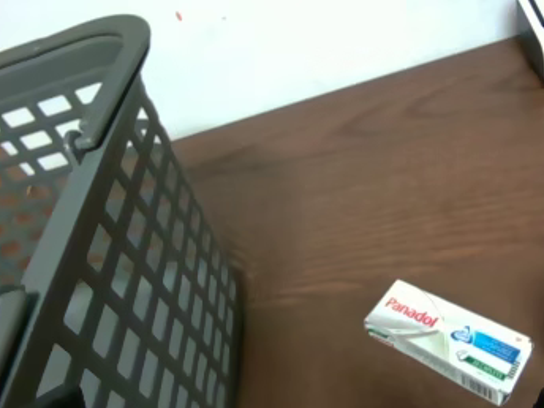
the white Panadol box @ (454, 340) grip opening - 2.0 inches
camera-to-white Panadol box @ (454, 340) distance - 15.3 inches
the white Panadol box @ (454, 340) longest visible dimension - 4.7 inches
